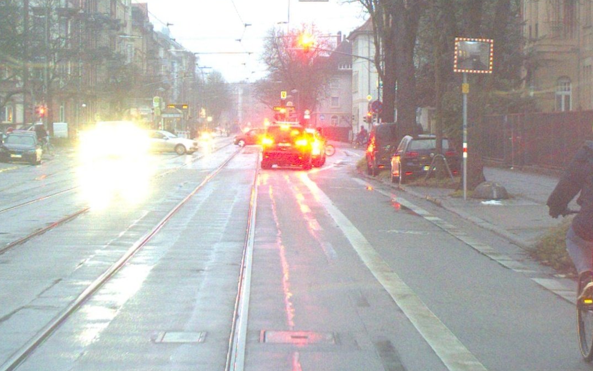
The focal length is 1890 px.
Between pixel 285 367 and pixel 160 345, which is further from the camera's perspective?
pixel 160 345

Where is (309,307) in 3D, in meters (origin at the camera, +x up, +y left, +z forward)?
(-1.05, -0.12, 16.44)

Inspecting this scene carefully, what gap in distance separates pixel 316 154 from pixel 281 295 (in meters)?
54.5

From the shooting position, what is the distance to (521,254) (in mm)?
25043

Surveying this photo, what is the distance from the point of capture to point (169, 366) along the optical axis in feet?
40.3

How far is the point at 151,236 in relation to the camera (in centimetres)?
2637

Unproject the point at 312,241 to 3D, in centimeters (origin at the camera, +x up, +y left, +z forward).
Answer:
(-75, -22, 2557)

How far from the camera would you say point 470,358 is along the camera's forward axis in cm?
1321

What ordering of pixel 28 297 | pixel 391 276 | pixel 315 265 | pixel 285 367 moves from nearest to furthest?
pixel 285 367 < pixel 28 297 < pixel 391 276 < pixel 315 265

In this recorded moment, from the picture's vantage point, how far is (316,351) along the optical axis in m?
13.1

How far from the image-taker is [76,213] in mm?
32329

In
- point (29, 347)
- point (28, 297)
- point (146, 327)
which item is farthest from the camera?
point (28, 297)

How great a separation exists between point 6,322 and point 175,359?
2612 millimetres

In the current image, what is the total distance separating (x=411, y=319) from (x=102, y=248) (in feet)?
29.2

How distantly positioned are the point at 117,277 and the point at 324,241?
21.6 ft

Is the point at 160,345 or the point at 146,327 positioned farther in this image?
the point at 146,327

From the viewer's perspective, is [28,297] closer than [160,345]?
No

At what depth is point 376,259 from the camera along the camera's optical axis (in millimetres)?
22668

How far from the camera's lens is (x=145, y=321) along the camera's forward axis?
15.0m

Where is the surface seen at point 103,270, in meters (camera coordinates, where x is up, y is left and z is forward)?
(-0.89, 2.02, 19.81)

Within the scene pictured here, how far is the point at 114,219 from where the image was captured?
30.7 m

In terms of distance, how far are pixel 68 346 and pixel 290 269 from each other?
726 cm

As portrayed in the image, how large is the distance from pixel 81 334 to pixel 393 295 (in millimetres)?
4804
